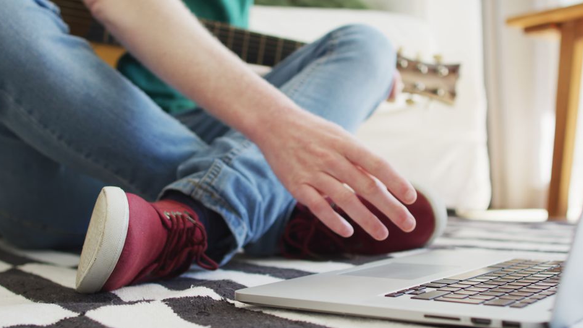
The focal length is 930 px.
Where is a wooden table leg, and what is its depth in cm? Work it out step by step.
Position in the image: (565, 117)
Opposite edges: (557, 218), (573, 23)
Span in the image = √((573 - 557)² + (218 - 23)²) = 196 px
Real span ≈ 43.8 cm
Depth = focal length · real span / span in the image = 930 · 43.8 / 196 = 207.8 cm
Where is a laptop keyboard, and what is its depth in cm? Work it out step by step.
Position in the image: (494, 285)
Opposite edges: (386, 296), (558, 277)
Span in the image = √((558 - 386)² + (296 - 277)²) = 173 px
Real span ≈ 15.0 cm
Depth = focal length · real span / span in the image = 930 · 15.0 / 173 = 80.6 cm
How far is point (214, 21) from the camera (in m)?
1.58
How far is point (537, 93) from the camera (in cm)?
272.4
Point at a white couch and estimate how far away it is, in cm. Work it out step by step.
Position in the image: (418, 126)
Opposite edges: (262, 6), (488, 202)
Span in the image = √((488 - 262)² + (202 - 6)²) = 299 px
Real span ≈ 70.8 cm
Depth = focal length · real span / span in the image = 930 · 70.8 / 299 = 220.2 cm
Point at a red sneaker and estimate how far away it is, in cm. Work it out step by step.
Position in the image: (361, 242)
Opposite edges: (280, 241), (446, 221)
Span in the image = √((446 - 280)² + (241 - 221)²) = 167 px
Real span ≈ 20.4 cm
Depth = focal length · real span / span in the image = 930 · 20.4 / 167 = 113.6 cm
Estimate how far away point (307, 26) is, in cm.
215.2
